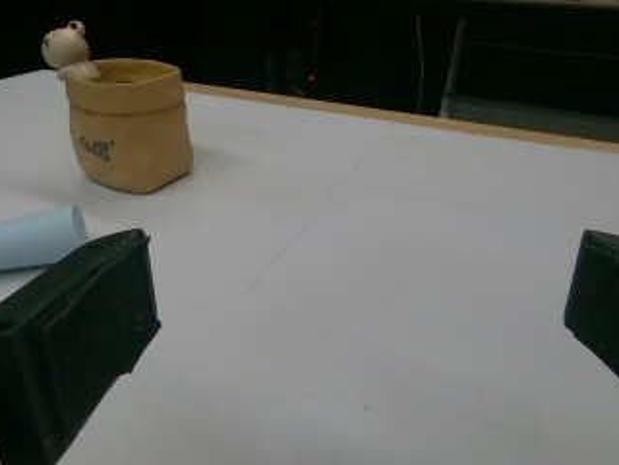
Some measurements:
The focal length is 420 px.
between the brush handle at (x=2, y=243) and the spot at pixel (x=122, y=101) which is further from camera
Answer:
The spot at pixel (x=122, y=101) is further.
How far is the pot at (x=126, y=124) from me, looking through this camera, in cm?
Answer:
I'd estimate 27.6 centimeters.
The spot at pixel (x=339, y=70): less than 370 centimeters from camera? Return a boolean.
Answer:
true
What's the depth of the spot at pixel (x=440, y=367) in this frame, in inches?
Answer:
7.1 inches or so.
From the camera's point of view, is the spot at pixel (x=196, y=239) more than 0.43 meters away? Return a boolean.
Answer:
false
